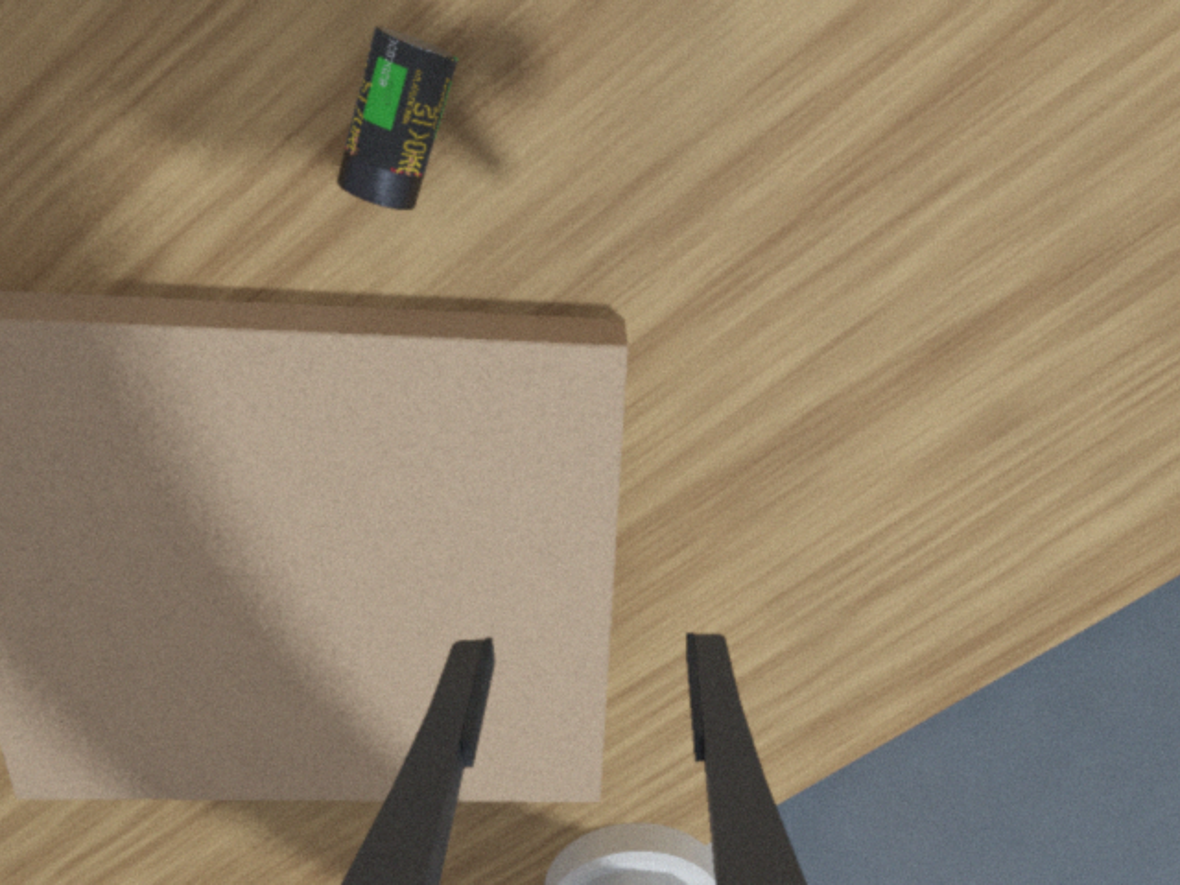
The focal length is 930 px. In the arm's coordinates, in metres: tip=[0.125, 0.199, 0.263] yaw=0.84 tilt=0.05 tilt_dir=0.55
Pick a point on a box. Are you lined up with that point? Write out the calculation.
Box: at (268, 535)
Going straight down, the gripper lands at: (588, 296)
Offset right in the image ≈ -0.121 m
Offset up in the image ≈ -0.076 m
Image right, in the arm's axes = (cos(yaw), sin(yaw)) = (cos(0.84), sin(0.84)) = (0.667, 0.745)
Image up, in the arm's axes = (-sin(yaw), cos(yaw)) = (-0.745, 0.667)
Move = offset right * image right + offset up * image up = -0.121 * (0.667, 0.745) + (-0.076) * (-0.745, 0.667) = (-0.024, -0.141) m
Goal = tip + move = (0.125, 0.199) + (-0.024, -0.141) = (0.101, 0.058) m
Distance to move = sqrt((-0.024)^2 + (-0.141)^2) = 0.143 m
Lined up (within 0.02 m)? 0.143 >= 0.02, so no
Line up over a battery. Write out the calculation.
Battery: at (395, 118)
Going straight down, the gripper lands at: (588, 296)
Offset right in the image ≈ -0.057 m
Offset up in the image ≈ 0.066 m
Image right, in the arm's axes = (cos(yaw), sin(yaw)) = (cos(0.84), sin(0.84)) = (0.667, 0.745)
Image up, in the arm's axes = (-sin(yaw), cos(yaw)) = (-0.745, 0.667)
Move = offset right * image right + offset up * image up = -0.057 * (0.667, 0.745) + 0.066 * (-0.745, 0.667) = (-0.087, 0.002) m
Goal = tip + move = (0.125, 0.199) + (-0.087, 0.002) = (0.038, 0.201) m
Distance to move = sqrt((-0.087)^2 + 0.002^2) = 0.087 m
Lined up before the move (within 0.02 m)? 0.087 >= 0.02, so no
